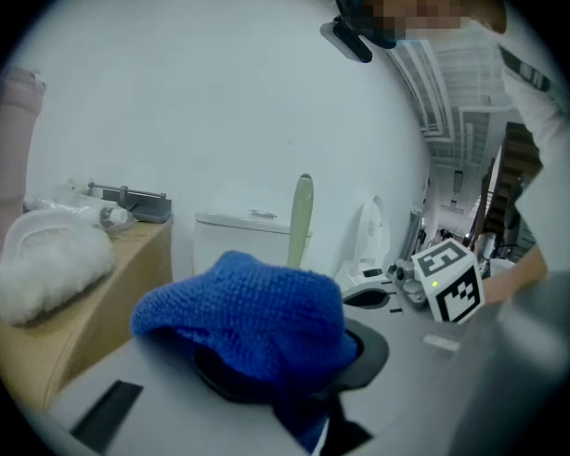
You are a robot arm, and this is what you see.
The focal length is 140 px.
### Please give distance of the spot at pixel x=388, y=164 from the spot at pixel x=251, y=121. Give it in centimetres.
119.2 centimetres.

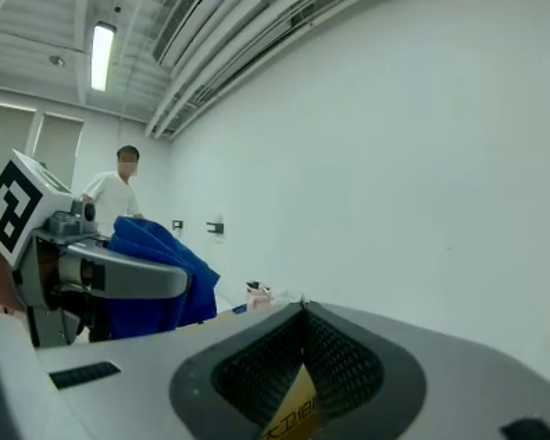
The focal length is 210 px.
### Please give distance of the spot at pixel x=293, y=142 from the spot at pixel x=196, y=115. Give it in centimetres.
196.0 centimetres.

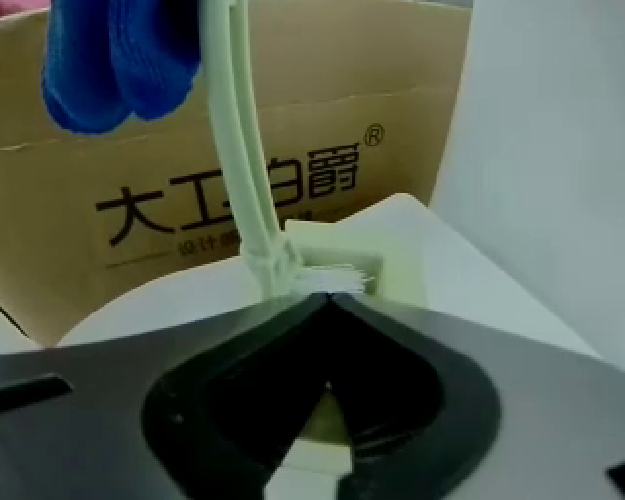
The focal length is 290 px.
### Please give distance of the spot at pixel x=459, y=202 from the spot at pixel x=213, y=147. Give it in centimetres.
29.1 centimetres.

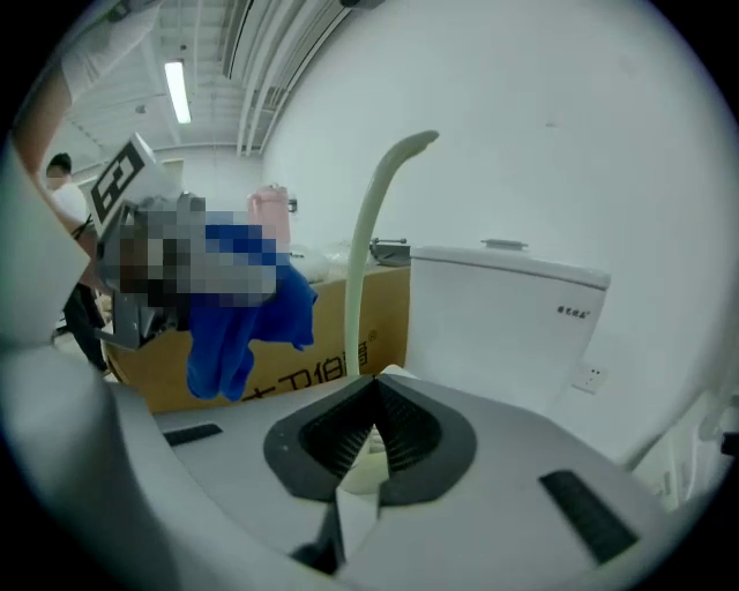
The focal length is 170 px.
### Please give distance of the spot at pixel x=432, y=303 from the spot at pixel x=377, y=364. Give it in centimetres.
30.2 centimetres.

